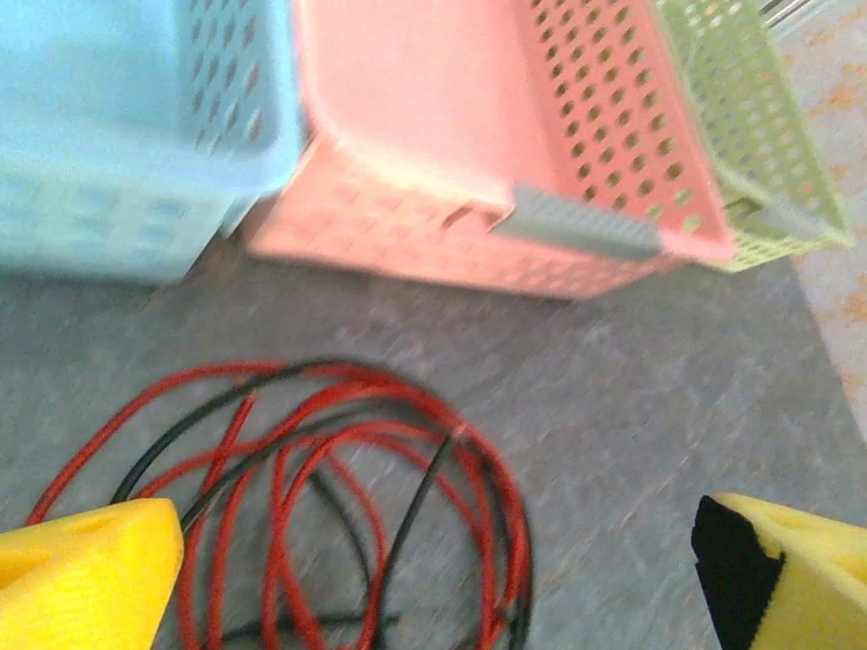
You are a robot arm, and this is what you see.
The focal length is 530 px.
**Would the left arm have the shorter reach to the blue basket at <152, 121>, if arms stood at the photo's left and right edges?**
Yes

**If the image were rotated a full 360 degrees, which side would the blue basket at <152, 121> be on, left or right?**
Left

